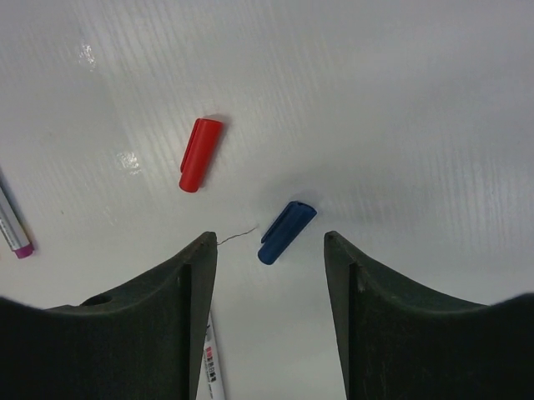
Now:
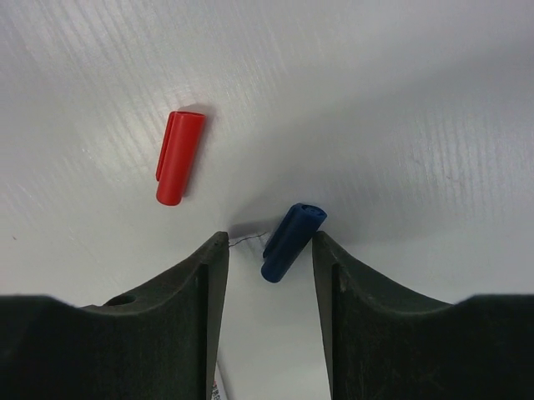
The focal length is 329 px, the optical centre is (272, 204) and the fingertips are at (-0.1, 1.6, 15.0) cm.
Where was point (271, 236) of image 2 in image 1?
[269, 226]
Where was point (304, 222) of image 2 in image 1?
[297, 215]
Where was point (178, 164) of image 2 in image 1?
[198, 159]
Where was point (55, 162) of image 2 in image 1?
[103, 152]
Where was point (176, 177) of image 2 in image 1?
[196, 170]
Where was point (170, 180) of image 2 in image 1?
[191, 172]
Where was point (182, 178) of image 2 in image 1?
[200, 172]
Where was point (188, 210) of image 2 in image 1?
[203, 198]
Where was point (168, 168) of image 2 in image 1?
[190, 163]
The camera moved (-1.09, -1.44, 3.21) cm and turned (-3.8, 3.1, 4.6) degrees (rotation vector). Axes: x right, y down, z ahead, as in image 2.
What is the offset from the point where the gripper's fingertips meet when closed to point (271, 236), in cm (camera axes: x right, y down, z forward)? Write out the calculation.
In image 1: (269, 226)
Lens distortion: small
Without the rotation = (269, 226) rotated by (3.8, -3.1, -4.6) degrees = (252, 205)
Parallax in y = 205 − 236 = -31 px
Pixels from centre = 205 − 204 = 1 px
Depth = (focal length × move down − pixels from centre × move ahead) ÷ parallax = (329 × (-1.44) − 1 × 3.21) ÷ (-31) = (-473.76 − 3.21) ÷ (-31) = -476.97 ÷ (-31) = 15.4 cm
Right of the camera = (x − centre x) × depth ÷ focal length = (271 − 272) × 15.4 ÷ 329 = 0.0 cm
Down from the camera = (y − centre y) × depth ÷ focal length = (236 − 204) × 15.4 ÷ 329 = 1.5 cm
Offset = (right, down, depth) − fingertips = (0.0, 1.5, 15.4) − (-0.1, 1.6, 15.0) = (0.1, -0.1, 0.4) cm
Between the fingers? yes
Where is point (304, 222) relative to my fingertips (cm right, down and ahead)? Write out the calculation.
In image 1: (297, 215)
Lens distortion: small
Without the rotation = (297, 215) rotated by (3.8, -3.1, -4.6) degrees = (279, 192)
Parallax in y = 192 − 222 = -30 px
Pixels from centre = 192 − 204 = -12 px
Depth = (focal length × move down − pixels from centre × move ahead) ÷ parallax = (329 × (-1.44) − (-12) × 3.21) ÷ (-30) = (-473.76 − (-38.52)) ÷ (-30) = -435.24 ÷ (-30) = 14.5 cm
Right of the camera = (x − centre x) × depth ÷ focal length = (304 − 272) × 14.5 ÷ 329 = 1.4 cm
Down from the camera = (y − centre y) × depth ÷ focal length = (222 − 204) × 14.5 ÷ 329 = 0.8 cm
Offset = (right, down, depth) − fingertips = (1.4, 0.8, 14.5) − (-0.1, 1.6, 15.0) = (1.5, -0.8, -0.5) cm
Between the fingers? yes
